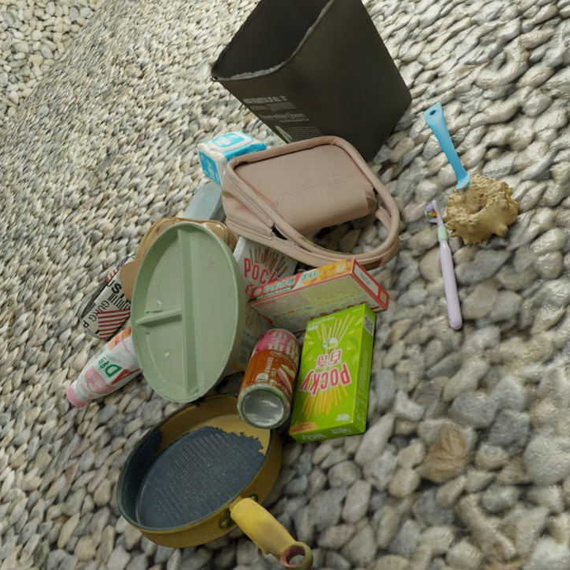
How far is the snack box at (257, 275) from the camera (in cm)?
96.8
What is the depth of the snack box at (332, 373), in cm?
82.6
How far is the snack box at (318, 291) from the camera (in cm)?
88.0
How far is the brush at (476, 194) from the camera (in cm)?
87.3
